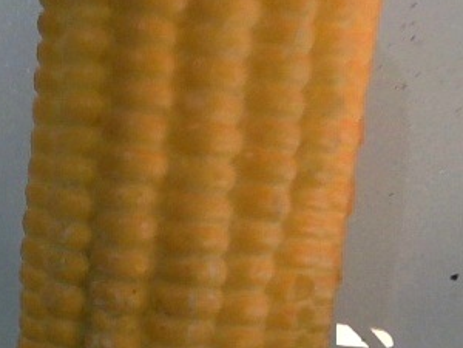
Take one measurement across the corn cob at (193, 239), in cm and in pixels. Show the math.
Actual size ≈ 4.3 cm
Opposite edges: (24, 228), (343, 249)
Apparent size = sqrt((343 - 24)^2 + (249 - 228)^2) = 320 px
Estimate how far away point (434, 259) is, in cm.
12.1
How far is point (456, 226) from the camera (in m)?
0.120
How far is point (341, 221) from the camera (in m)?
0.081
